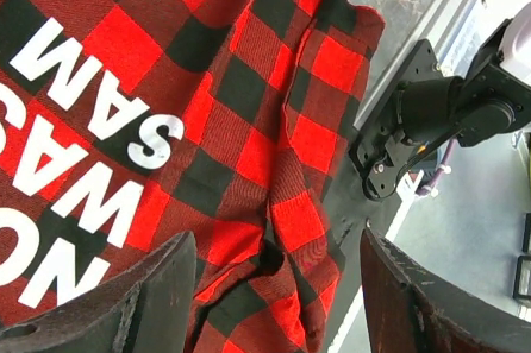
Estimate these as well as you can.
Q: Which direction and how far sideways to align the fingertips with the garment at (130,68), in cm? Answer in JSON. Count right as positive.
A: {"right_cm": -8.8}
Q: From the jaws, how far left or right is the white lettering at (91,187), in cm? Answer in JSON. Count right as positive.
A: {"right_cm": -10.5}
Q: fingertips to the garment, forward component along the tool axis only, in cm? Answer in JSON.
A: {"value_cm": 14.7}
